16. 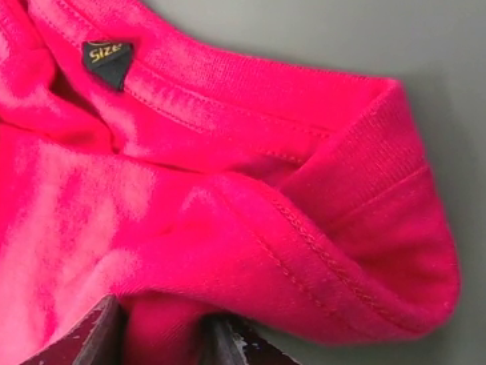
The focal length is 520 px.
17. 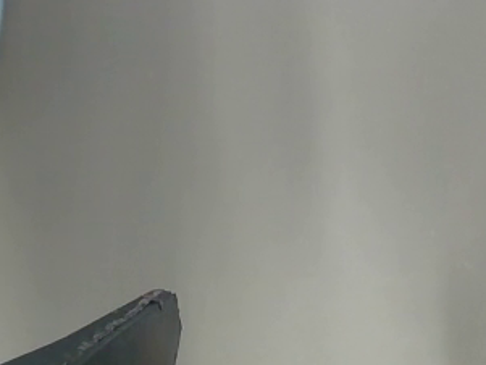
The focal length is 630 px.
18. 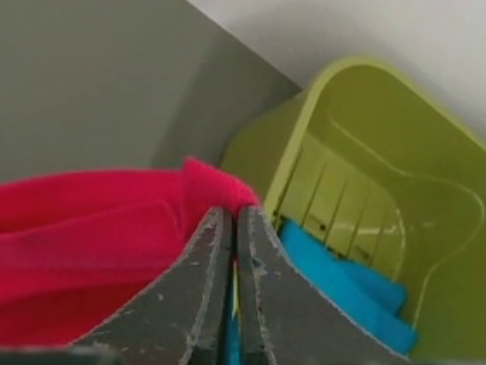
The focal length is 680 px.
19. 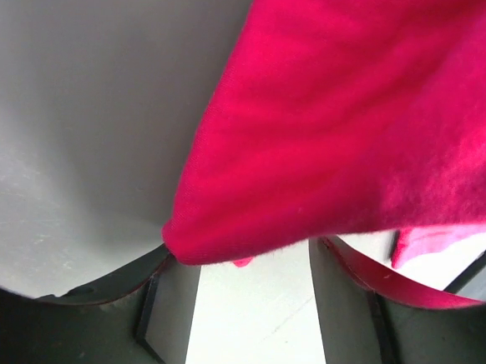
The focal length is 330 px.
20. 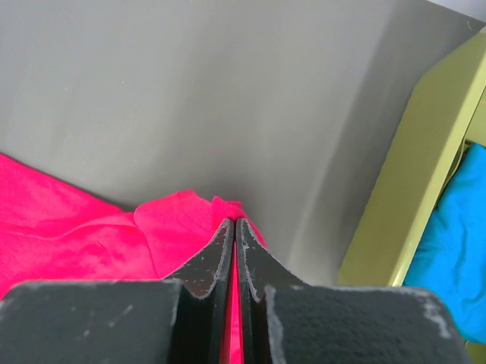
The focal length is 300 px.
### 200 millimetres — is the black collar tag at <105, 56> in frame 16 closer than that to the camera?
Yes

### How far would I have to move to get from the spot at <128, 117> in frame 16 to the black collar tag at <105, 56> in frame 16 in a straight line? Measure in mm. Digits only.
18

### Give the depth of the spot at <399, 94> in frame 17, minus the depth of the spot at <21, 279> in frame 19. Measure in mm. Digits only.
249

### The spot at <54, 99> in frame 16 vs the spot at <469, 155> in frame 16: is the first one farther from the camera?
Yes

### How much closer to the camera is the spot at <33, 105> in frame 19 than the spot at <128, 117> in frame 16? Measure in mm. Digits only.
45

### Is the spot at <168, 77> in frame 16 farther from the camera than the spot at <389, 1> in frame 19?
Yes

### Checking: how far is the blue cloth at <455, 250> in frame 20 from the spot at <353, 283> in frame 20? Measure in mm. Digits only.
133

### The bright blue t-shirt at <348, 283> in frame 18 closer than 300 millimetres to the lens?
No

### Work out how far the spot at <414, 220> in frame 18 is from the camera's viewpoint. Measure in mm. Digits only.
733

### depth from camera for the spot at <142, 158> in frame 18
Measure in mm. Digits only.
624

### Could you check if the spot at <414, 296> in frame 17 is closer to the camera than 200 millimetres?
No

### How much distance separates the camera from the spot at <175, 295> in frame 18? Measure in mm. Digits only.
94

